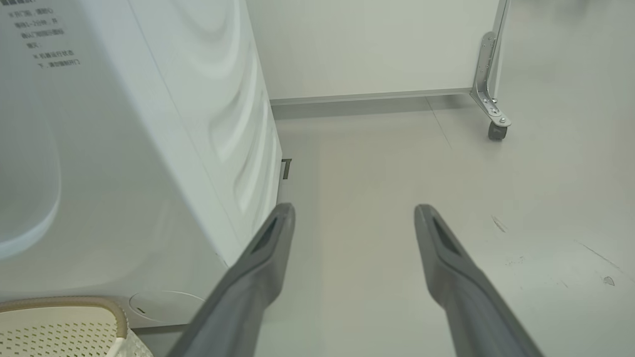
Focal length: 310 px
Camera-to-spot at pixel column 491, row 239 range?
=> Around 56.0cm.
What's the depth of the spot at pixel column 558, row 333 in this frame?
=> The depth is 41.7cm.
the depth at the spot at pixel column 218, row 84?
=> It's roughly 38.8cm from the lens.
Give the range difference of the spot at pixel column 444, row 57 relative to the spot at pixel column 142, row 74.
=> The gap is 57.1cm.
What is the distance between the camera and the spot at pixel column 411, row 283?
=> The camera is 51.1cm from the spot at pixel column 411, row 283.
Distance from camera to the spot at pixel column 439, row 266: does it exceed 10cm?
=> no
